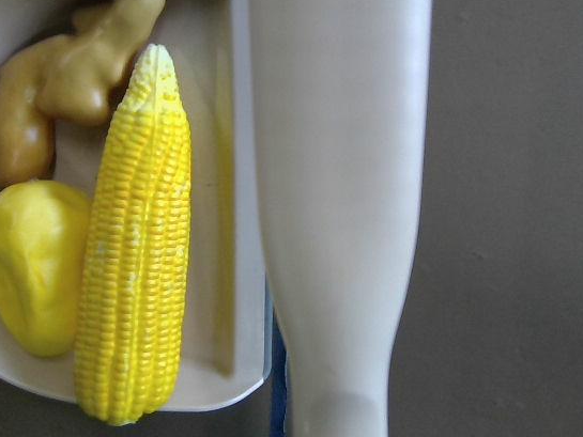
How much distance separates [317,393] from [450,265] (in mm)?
173

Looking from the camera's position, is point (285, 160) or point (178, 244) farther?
point (178, 244)

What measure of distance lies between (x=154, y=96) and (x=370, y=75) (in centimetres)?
14.1

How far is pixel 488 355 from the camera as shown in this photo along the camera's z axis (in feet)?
0.943

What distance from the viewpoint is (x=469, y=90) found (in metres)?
0.252

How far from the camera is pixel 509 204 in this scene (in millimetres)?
265

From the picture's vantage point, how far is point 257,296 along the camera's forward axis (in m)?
0.289

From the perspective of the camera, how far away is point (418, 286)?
0.281 m

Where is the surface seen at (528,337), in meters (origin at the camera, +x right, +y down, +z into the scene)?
(0.135, 0.067, 0.283)

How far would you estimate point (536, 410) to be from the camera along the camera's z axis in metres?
0.293

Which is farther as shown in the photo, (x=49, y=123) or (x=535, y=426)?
(x=535, y=426)

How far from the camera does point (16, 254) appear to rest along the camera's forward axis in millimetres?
237

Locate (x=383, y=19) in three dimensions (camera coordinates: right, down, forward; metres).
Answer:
(0.021, -0.046, 0.114)

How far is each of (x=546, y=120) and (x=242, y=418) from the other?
9.65 inches

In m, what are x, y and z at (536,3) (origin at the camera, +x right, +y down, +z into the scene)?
(0.120, -0.105, 0.240)

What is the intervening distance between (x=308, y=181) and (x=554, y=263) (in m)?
0.209

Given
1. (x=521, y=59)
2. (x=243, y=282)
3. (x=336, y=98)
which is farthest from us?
(x=243, y=282)

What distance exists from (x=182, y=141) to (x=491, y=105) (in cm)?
15.7

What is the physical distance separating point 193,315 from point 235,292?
0.101 feet

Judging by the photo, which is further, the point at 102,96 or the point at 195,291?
the point at 195,291

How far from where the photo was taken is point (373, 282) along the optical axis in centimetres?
12.0

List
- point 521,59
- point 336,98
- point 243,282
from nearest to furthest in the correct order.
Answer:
point 336,98
point 521,59
point 243,282

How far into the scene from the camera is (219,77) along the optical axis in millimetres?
261
